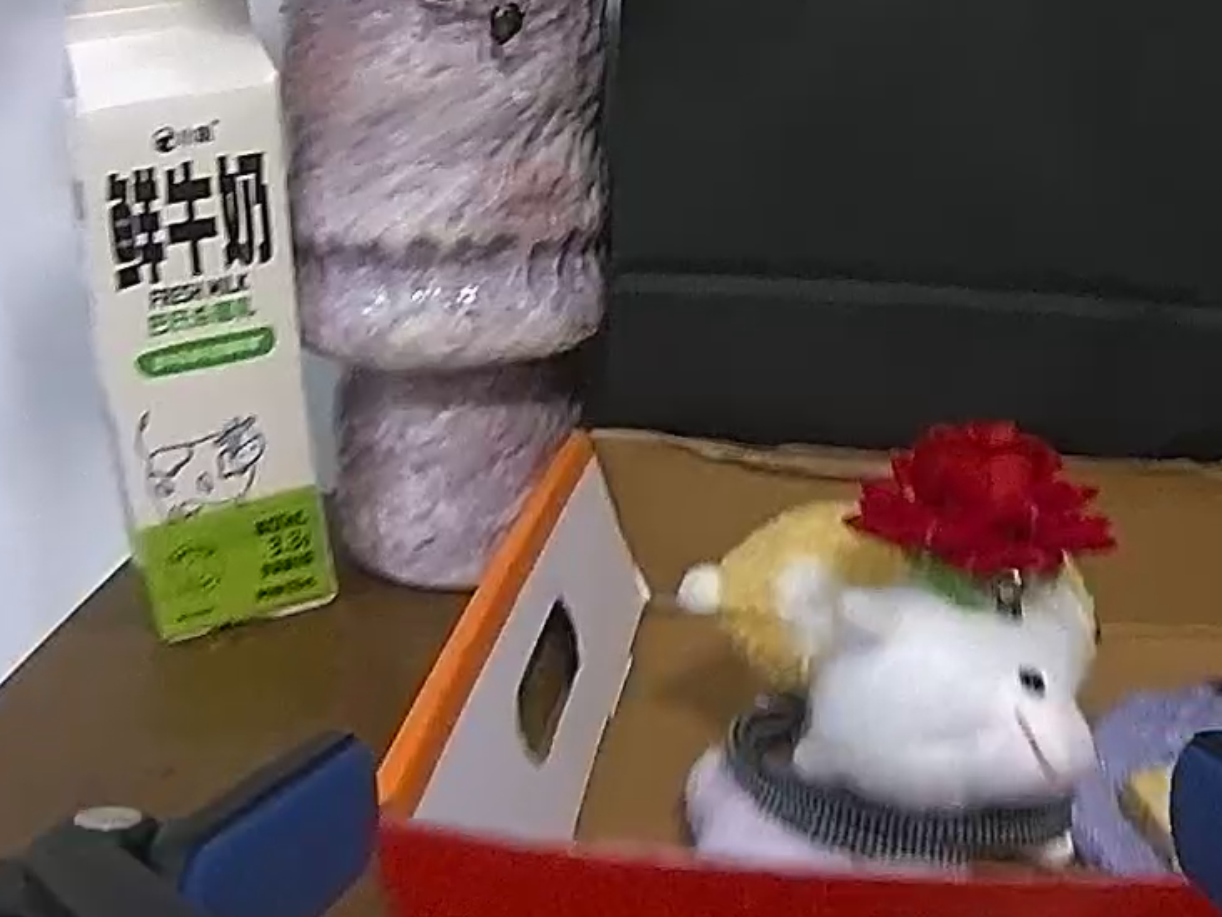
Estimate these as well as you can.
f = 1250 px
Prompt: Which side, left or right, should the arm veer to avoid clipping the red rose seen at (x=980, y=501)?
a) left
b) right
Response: a)

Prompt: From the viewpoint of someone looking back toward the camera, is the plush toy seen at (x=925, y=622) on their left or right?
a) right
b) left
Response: b)

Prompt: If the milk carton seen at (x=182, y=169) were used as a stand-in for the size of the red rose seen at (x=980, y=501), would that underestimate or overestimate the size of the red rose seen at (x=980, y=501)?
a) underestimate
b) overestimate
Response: b)

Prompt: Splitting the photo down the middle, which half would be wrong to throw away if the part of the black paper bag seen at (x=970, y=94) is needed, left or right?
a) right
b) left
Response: a)

